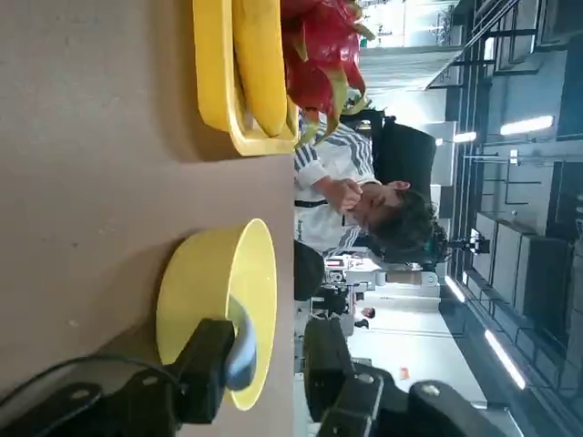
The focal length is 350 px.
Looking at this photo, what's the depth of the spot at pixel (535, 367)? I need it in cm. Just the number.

468.5

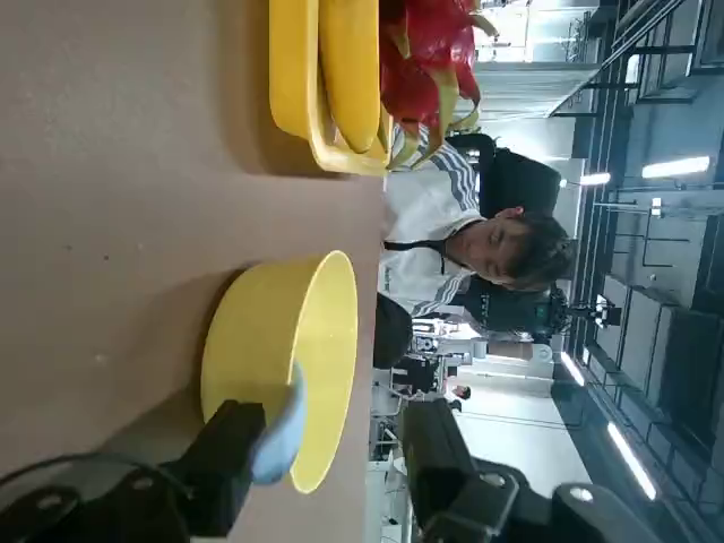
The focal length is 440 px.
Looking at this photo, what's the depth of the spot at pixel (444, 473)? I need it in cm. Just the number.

10.7

